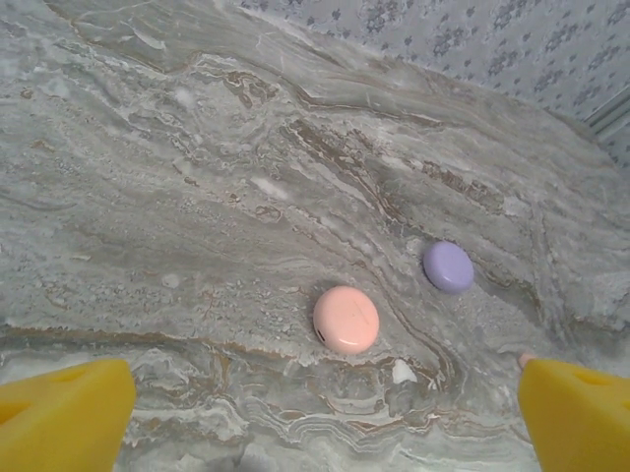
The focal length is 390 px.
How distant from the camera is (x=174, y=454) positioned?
20.5 centimetres

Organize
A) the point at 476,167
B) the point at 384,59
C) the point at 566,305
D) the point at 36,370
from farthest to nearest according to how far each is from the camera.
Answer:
the point at 384,59
the point at 476,167
the point at 566,305
the point at 36,370

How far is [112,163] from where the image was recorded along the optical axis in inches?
10.77

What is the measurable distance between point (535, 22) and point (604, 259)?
34.8cm

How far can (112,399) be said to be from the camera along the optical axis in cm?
8.3

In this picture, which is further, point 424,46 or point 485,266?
point 424,46

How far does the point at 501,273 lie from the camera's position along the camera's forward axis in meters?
0.398

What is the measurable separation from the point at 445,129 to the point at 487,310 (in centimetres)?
24.6

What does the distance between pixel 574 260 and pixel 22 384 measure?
54.4cm

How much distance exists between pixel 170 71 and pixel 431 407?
354 mm

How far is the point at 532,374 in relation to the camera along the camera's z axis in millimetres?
87

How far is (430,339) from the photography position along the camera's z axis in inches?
12.48

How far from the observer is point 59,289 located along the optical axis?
221 millimetres

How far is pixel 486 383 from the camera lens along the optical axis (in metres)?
0.319

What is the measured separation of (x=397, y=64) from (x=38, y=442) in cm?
55.7

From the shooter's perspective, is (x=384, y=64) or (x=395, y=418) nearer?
(x=395, y=418)

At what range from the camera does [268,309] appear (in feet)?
0.886

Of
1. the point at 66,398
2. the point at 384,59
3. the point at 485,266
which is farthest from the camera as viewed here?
the point at 384,59

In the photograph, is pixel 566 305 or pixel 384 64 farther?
pixel 384 64

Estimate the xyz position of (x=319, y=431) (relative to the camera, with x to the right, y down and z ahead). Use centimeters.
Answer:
(0.0, 12.3, 24.3)

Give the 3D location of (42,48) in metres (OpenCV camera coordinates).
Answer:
(-0.215, -0.146, 0.296)

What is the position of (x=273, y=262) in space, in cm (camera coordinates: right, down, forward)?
(-3.5, 1.9, 29.0)

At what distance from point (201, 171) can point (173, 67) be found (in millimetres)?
117
